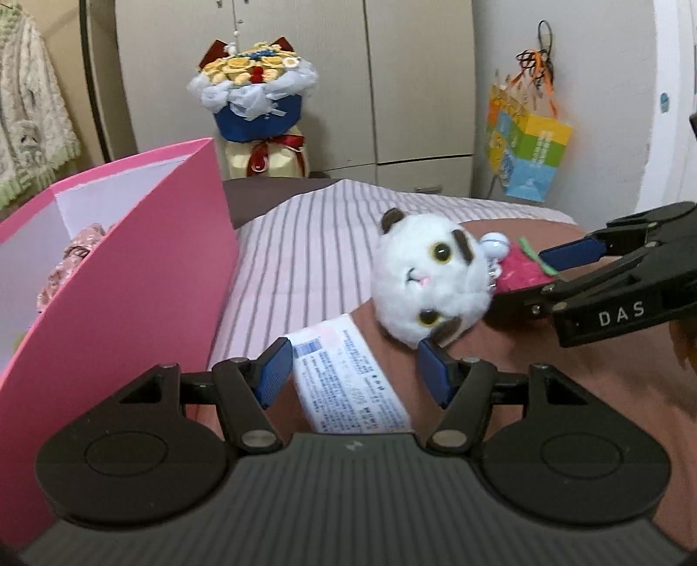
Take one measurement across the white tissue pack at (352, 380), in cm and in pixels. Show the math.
Real span ≈ 4.1 cm
Endpoints: (299, 400), (382, 370)
Apparent span = √((382 - 299)² + (400 - 370)²) = 88 px
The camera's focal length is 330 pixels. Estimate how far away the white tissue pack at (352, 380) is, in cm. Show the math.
Depth = focal length × real span / apparent span = 330 × 4.1 / 88 = 15.4 cm
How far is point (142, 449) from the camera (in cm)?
4.7
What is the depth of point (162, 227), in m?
0.14
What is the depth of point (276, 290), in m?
0.24
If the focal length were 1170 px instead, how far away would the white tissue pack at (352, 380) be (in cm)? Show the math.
Depth = focal length × real span / apparent span = 1170 × 4.1 / 88 = 54.5 cm
